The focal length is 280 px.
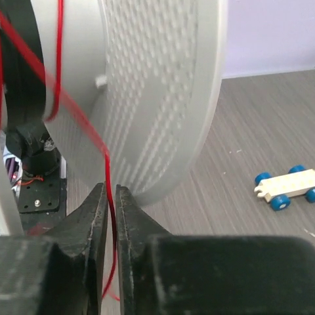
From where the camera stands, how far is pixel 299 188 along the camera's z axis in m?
0.485

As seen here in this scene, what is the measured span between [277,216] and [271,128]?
21.3 centimetres

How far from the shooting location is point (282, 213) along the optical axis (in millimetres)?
484

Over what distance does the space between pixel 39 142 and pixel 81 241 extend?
0.385 metres

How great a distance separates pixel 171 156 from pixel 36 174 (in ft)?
1.438

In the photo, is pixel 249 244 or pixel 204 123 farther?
pixel 204 123

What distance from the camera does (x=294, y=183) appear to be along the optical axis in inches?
19.33

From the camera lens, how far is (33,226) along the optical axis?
0.433 m

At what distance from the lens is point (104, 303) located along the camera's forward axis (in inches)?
14.49

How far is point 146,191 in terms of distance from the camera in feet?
0.415

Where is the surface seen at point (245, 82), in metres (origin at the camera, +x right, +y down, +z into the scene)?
(0.214, -0.184, 0.736)

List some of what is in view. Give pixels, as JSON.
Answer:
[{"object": "red cable", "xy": [113, 219]}]

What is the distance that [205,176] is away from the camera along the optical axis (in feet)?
1.731

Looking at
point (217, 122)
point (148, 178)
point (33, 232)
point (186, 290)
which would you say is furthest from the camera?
point (217, 122)

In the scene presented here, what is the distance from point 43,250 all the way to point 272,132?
0.631 metres

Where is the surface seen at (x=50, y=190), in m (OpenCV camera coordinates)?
(-0.186, 0.057, 0.474)

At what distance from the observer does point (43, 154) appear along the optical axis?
0.460 metres

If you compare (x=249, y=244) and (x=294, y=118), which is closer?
(x=249, y=244)
